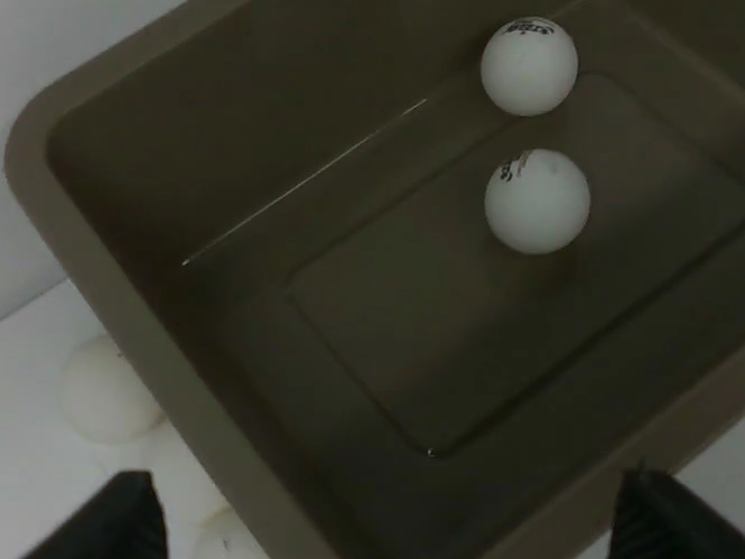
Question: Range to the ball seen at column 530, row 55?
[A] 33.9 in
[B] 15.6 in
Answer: B

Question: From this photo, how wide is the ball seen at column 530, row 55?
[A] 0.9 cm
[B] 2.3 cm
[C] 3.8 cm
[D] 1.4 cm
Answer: C

